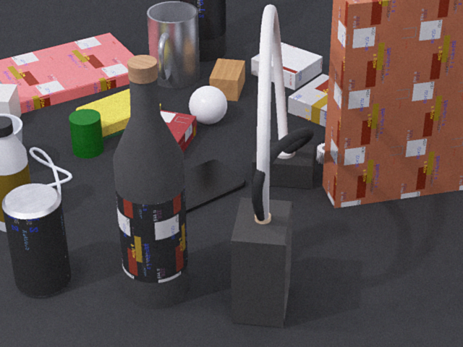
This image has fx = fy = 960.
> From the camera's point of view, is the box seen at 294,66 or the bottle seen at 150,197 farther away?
The box is more distant.
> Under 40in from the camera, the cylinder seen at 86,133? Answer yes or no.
No
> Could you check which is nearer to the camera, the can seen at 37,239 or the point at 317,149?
The can seen at 37,239, I think.
